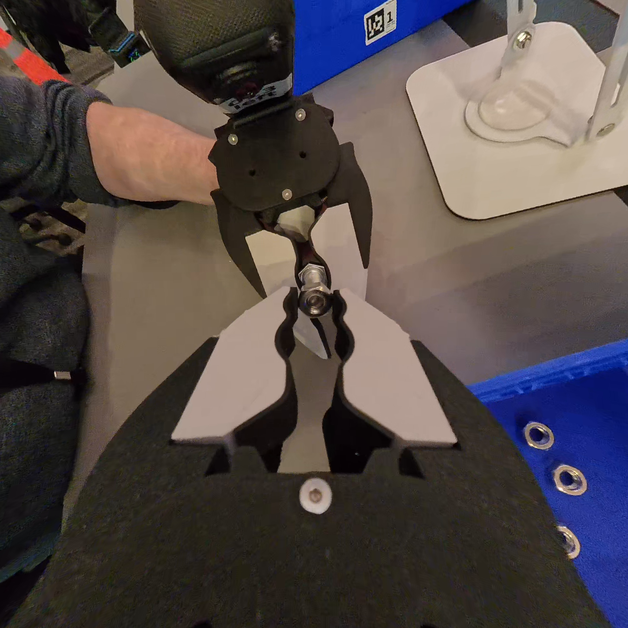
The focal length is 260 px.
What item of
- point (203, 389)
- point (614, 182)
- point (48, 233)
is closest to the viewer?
point (203, 389)

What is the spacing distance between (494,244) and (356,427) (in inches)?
9.39

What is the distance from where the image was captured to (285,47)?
8.5 cm

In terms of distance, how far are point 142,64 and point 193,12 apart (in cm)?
69.1

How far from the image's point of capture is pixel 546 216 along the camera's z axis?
227 millimetres

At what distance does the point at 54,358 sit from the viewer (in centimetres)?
26.8

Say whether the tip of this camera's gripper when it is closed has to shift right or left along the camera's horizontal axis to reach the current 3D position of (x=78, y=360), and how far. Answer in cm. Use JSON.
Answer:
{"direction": "left", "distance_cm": 26.7}

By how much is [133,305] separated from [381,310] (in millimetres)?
298

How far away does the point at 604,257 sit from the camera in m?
0.206

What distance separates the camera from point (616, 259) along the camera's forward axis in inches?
7.99

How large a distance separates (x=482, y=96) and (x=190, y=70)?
324mm

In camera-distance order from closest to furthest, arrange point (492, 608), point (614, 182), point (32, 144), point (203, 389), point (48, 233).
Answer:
point (492, 608), point (203, 389), point (614, 182), point (32, 144), point (48, 233)

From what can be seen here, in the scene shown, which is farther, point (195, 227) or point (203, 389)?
point (195, 227)

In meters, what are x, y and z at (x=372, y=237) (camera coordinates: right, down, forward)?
(0.060, -0.079, 0.271)

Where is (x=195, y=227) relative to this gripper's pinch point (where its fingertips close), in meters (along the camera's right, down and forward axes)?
(-0.153, -0.100, 0.196)

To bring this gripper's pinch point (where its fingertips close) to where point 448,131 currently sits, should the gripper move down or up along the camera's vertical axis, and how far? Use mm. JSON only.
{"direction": "up", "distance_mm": 181}

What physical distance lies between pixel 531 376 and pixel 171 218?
1.335 feet

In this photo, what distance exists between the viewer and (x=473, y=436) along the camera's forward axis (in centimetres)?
6.3

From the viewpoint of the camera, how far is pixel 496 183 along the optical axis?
245mm

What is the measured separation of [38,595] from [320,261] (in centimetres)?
15.3

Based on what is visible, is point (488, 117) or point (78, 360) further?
point (78, 360)

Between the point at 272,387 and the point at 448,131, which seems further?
the point at 448,131

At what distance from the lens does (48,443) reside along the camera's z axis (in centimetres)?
24.6

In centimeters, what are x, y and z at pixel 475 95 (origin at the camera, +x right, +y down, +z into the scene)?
(17.0, -23.0, 27.7)

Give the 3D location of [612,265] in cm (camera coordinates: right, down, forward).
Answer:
(23.0, -3.7, 20.2)

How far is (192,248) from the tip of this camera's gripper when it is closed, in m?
0.252

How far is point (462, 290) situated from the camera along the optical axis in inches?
8.94
